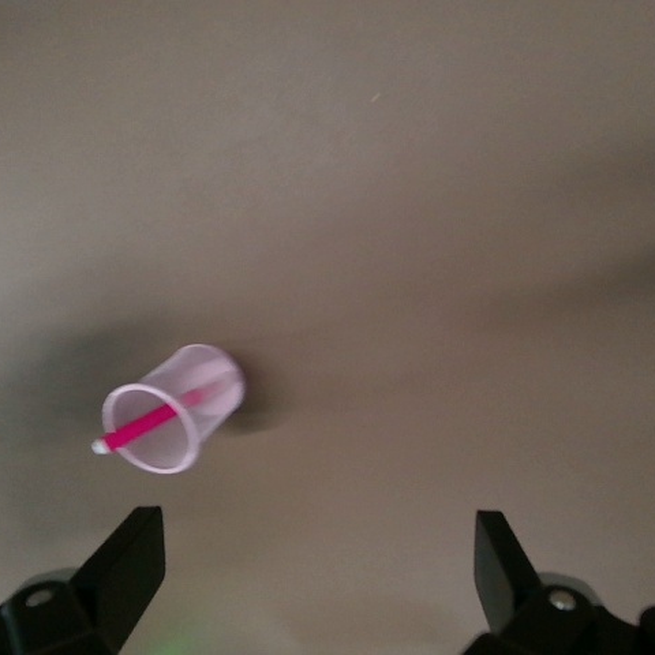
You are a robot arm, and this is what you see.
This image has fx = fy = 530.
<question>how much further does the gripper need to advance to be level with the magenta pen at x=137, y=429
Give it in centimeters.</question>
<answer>30.0</answer>
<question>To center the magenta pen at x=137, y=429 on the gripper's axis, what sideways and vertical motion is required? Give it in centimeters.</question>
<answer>left by 18.4 and down by 6.4</answer>
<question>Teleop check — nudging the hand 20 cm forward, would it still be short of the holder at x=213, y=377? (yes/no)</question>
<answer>yes</answer>
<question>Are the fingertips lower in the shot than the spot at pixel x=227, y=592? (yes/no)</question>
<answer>no</answer>
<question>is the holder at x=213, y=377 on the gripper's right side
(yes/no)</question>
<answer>no</answer>
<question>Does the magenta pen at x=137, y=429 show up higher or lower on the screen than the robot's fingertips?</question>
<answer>higher</answer>
